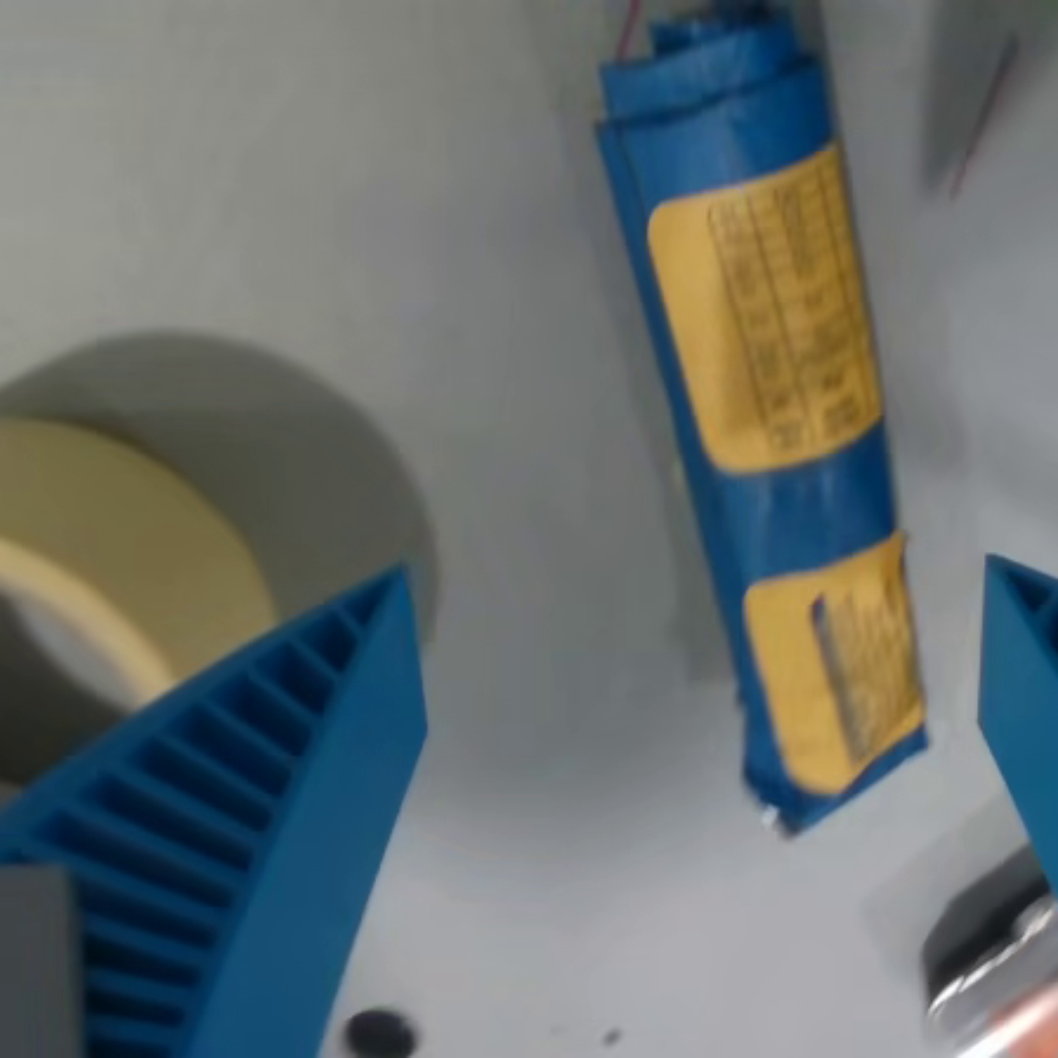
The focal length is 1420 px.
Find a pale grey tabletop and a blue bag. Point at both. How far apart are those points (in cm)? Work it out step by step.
Pale grey tabletop: pixel (371, 190), depth ≈ 26.0 cm
Blue bag: pixel (773, 426), depth ≈ 24.9 cm
Difference across the image ≈ 8.4 cm
Depth difference = 26.0 - 24.9 = 1.1 cm
Total distance = sqrt(difference across the image^2 + depth difference^2) = sqrt(8.4^2 + 1.1^2) = 8.5 cm
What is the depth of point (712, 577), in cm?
27.7
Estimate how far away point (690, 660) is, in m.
0.301
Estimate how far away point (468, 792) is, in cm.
31.4
